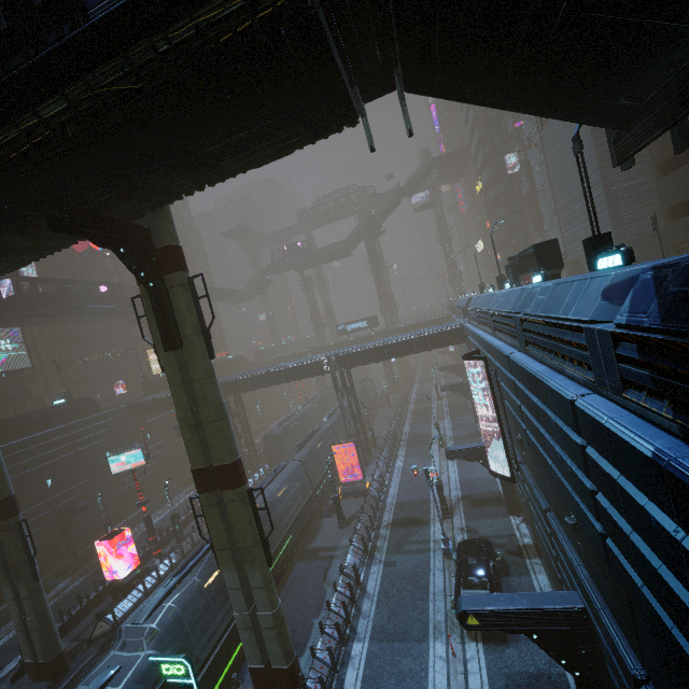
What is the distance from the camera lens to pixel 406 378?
238 feet

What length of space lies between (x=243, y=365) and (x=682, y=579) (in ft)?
222

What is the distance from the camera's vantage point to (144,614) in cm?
1403

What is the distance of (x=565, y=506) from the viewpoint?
1030cm

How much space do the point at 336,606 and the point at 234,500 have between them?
848cm

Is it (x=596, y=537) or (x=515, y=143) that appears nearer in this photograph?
(x=596, y=537)

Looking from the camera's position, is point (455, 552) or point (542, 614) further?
point (455, 552)

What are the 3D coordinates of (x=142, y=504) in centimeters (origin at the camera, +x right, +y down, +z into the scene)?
(-1596, 1264, 2723)

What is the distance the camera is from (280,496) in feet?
81.4

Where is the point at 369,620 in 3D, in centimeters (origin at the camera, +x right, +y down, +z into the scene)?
(125, 1368, 1706)

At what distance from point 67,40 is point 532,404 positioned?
13882mm

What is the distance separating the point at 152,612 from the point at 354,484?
17860mm

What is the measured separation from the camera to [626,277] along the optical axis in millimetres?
5996

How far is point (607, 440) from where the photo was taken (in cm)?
549

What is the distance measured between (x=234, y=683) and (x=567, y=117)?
2434 centimetres

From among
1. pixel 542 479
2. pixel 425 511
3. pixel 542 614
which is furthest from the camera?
pixel 425 511

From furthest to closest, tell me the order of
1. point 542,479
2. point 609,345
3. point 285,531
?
point 285,531
point 542,479
point 609,345

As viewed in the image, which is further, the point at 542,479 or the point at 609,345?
the point at 542,479

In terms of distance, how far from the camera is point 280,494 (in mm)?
23688

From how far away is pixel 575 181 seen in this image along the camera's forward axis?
28.3m

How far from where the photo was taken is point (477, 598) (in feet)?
36.1

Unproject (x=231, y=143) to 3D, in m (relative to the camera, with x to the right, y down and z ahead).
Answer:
(-3.18, -5.67, 9.73)

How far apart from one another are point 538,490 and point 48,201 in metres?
19.9
